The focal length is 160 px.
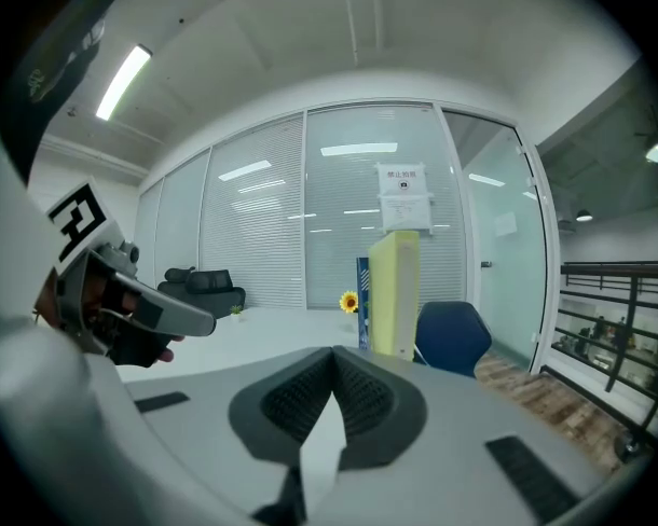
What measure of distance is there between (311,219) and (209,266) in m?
1.037

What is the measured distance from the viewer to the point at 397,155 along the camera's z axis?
976 millimetres

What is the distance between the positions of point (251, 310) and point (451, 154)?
1826 mm

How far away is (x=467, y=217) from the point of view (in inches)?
33.93

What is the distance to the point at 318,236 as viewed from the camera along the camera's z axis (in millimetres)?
1092

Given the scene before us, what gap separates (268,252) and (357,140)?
1.071m

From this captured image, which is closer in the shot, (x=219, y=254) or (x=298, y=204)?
(x=298, y=204)

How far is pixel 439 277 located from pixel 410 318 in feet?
3.050

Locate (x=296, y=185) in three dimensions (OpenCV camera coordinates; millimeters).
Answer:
(-242, -566, 1117)

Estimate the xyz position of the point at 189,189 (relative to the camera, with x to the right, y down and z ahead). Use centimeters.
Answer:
(-157.2, -83.6, 141.7)

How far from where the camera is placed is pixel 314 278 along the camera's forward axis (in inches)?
43.11

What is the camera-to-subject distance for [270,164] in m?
1.174

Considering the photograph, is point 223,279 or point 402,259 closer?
point 402,259

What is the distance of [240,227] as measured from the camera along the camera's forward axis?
1.220 meters

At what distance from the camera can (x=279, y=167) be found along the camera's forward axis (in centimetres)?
115.2

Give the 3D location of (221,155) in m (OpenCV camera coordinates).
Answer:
(-1.094, -1.095, 1.312)

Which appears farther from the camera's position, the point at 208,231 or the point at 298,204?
the point at 208,231

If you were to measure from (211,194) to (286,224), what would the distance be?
3.059 feet

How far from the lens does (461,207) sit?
2.888 ft

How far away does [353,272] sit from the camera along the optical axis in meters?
1.043

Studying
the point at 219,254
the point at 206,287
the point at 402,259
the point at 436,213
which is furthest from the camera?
the point at 219,254

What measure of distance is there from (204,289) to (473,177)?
3.480m

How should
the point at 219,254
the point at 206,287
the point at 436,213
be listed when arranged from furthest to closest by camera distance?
the point at 219,254, the point at 206,287, the point at 436,213
